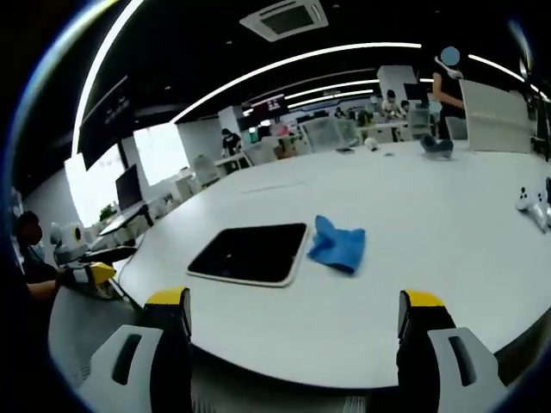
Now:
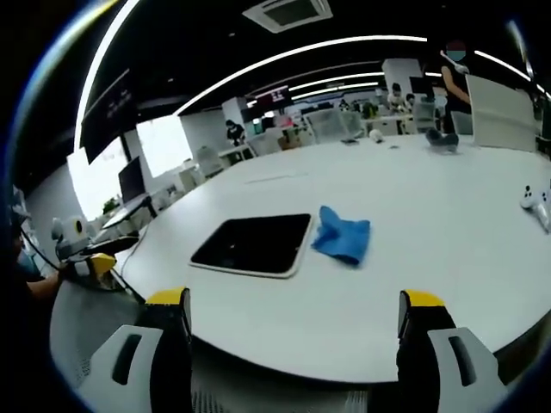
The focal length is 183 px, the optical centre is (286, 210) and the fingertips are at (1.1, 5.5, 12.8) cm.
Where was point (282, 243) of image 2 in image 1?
[278, 253]
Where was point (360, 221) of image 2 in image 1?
[355, 230]
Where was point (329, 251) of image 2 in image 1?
[324, 260]
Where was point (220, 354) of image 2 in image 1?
[219, 363]
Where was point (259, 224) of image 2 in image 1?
[255, 233]
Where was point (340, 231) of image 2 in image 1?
[335, 241]
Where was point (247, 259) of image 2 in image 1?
[244, 268]
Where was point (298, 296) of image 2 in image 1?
[295, 304]
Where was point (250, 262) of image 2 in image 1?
[246, 272]
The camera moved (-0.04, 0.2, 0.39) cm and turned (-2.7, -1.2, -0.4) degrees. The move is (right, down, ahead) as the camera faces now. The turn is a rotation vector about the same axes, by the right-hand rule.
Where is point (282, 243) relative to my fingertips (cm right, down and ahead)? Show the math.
Same point in image 1: (278, 253)
Lens distortion: small
Without the rotation = (278, 253) rotated by (2.7, 1.2, 0.4) degrees = (282, 244)
Parallax in y = 244 - 243 = 1 px, too small to triangulate
Depth by eye: about 30.2 cm
Right of the camera = (x - centre x) * depth / focal length = (282 - 286) * 30.2 / 183 = -0.7 cm
Down from the camera = (y - centre y) * depth / focal length = (243 - 210) * 30.2 / 183 = 5.4 cm
Offset = (right, down, depth) - fingertips = (-0.7, 5.4, 30.2) - (1.1, 5.5, 12.8) = (-1.8, -0.1, 17.4) cm
Between the fingers? no
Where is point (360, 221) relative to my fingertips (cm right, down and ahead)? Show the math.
Same point in image 1: (355, 230)
Lens distortion: small
Without the rotation = (355, 230) rotated by (2.7, 1.2, 0.4) degrees = (359, 222)
Parallax in x = 359 - 360 = -1 px, too small to triangulate
Depth by eye: about 27.8 cm
Right of the camera: about 12.0 cm
Down from the camera: about 1.7 cm
Offset = (right, down, depth) - fingertips = (12.0, 1.7, 27.8) - (1.1, 5.5, 12.8) = (10.9, -3.8, 15.0) cm
Between the fingers? no
